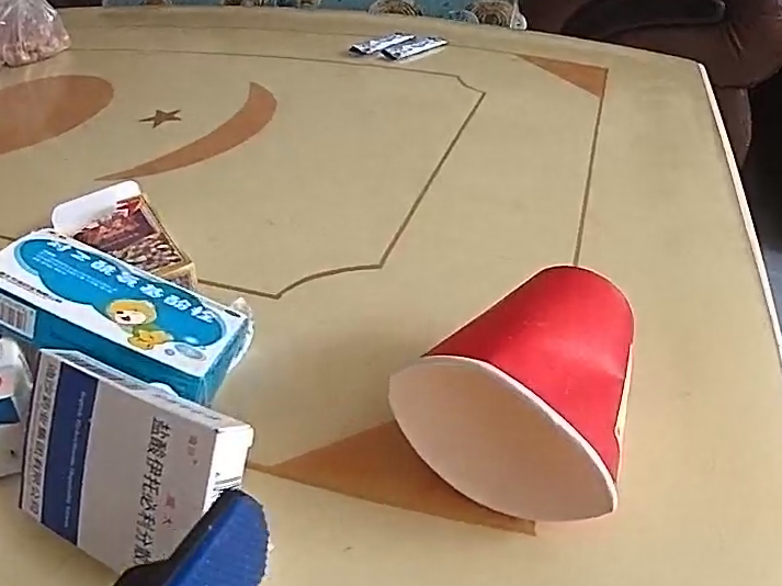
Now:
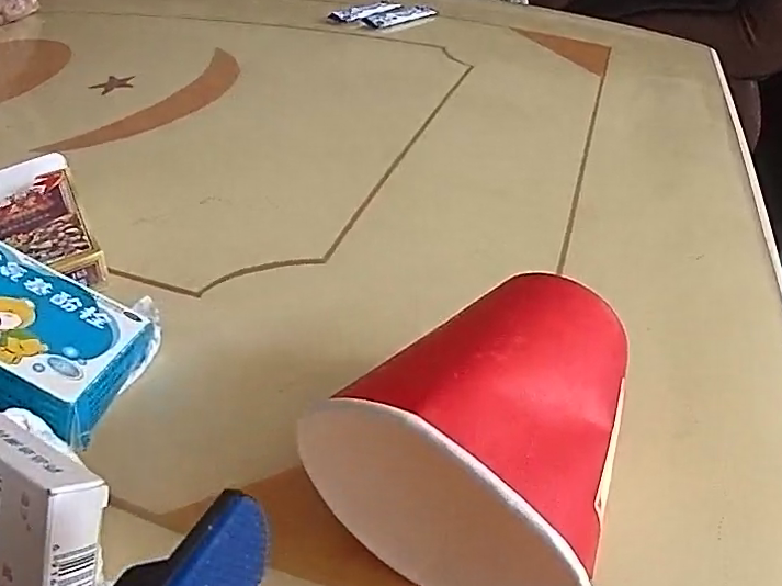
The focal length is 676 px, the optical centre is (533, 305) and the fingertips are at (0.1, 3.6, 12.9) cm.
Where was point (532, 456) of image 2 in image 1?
[567, 395]
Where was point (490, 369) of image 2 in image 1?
[535, 332]
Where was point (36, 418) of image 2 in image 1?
[174, 390]
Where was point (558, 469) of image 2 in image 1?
[587, 405]
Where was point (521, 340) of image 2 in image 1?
[555, 314]
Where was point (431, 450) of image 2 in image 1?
[500, 389]
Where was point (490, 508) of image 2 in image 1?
[544, 432]
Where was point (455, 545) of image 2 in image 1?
[514, 467]
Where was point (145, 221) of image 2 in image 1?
[217, 238]
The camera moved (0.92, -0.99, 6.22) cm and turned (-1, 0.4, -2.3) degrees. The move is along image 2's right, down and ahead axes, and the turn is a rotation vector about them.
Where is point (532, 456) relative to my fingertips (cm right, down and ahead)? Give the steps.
In image 1: (567, 395)
Lens distortion: small
Corrected for the turn = (567, 395) rotated by (1, -0.4, 2.3) degrees = (559, 384)
Parallax in y = 384 - 456 = -72 px
Pixels from centre = 384 - 305 = 79 px
Depth = (focal length * move down - pixels from centre * move ahead) / parallax = (676 * (-0.99) - 79 * 6.22) / (-72) = (-669.24 - 491.38) / (-72) = -1160.62 / (-72) = 16.1 cm
Right of the camera = (x - centre x) * depth / focal length = (532 - 533) * 16.1 / 676 = 0.0 cm
Down from the camera = (y - centre y) * depth / focal length = (456 - 305) * 16.1 / 676 = 3.6 cm
From the fingertips = (right, down, depth) - fingertips = (0.0, 3.6, 16.1) - (0.1, 3.6, 12.9) = (-0.1, 0.0, 3.2) cm
Between the fingers? no
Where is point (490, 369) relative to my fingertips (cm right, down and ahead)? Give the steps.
In image 1: (535, 332)
Lens distortion: small
Corrected for the turn = (535, 332) rotated by (1, -0.4, 2.3) degrees = (529, 320)
Parallax in y = 320 - 369 = -49 px
Pixels from centre = 320 - 305 = 15 px
Depth = (focal length * move down - pixels from centre * move ahead) / parallax = (676 * (-0.99) - 15 * 6.22) / (-49) = (-669.24 - 93.3) / (-49) = -762.54 / (-49) = 15.6 cm
Right of the camera = (x - centre x) * depth / focal length = (490 - 533) * 15.6 / 676 = -1.0 cm
Down from the camera = (y - centre y) * depth / focal length = (369 - 305) * 15.6 / 676 = 1.5 cm
From the fingertips = (right, down, depth) - fingertips = (-1.0, 1.5, 15.6) - (0.1, 3.6, 12.9) = (-1.1, -2.1, 2.7) cm
Between the fingers? no
